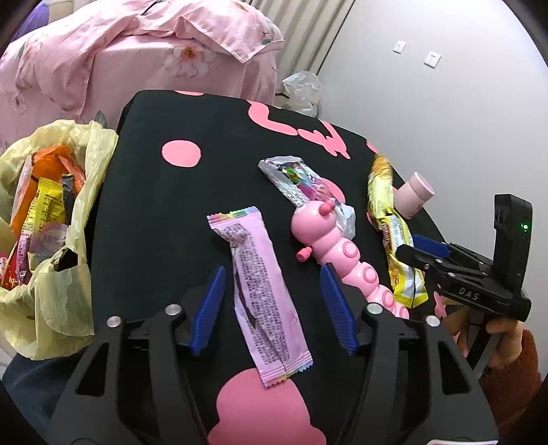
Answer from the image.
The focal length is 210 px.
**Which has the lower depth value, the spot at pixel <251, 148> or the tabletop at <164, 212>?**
the tabletop at <164, 212>

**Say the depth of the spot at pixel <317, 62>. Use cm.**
The camera is 169.8 cm from the spot at pixel <317, 62>.

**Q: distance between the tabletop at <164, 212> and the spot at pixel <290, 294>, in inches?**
It's about 4.1 in.

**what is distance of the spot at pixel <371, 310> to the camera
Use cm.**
Looks like 7.2 cm.

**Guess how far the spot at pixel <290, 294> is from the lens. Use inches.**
About 5.4 in from the camera.

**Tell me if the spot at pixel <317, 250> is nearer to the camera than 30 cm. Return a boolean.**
true

